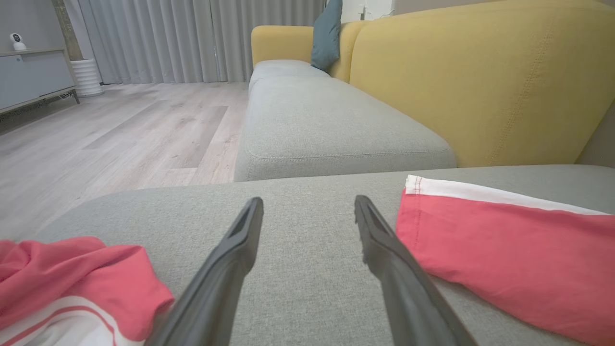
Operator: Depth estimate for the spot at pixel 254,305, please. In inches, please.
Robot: About 7.2 inches.
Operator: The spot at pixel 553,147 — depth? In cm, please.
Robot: About 54.6 centimetres.
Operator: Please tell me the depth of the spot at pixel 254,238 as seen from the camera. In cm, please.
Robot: About 8.6 centimetres.
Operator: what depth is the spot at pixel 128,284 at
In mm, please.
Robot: About 162 millimetres.
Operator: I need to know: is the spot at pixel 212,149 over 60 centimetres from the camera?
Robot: Yep.
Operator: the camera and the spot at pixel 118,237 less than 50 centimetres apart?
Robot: Yep.
